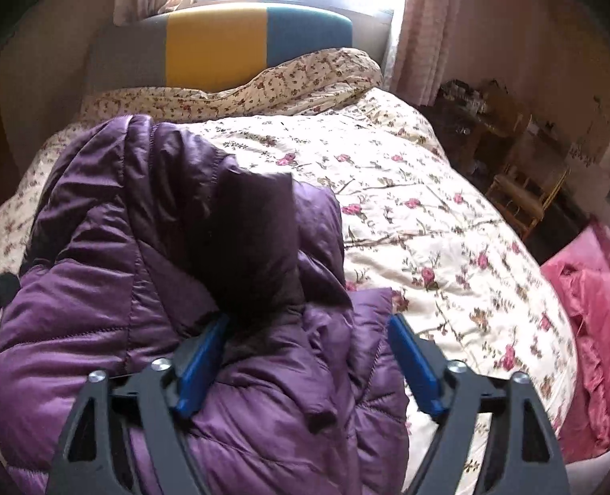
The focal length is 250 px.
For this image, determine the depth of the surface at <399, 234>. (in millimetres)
244 mm
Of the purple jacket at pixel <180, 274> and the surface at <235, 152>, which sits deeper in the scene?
the surface at <235, 152>
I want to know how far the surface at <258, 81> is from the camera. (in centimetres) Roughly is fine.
71 cm
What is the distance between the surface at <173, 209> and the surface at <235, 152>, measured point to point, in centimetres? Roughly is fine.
24 cm
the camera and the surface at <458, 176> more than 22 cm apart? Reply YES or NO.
YES
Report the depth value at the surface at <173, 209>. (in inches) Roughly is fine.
4 in
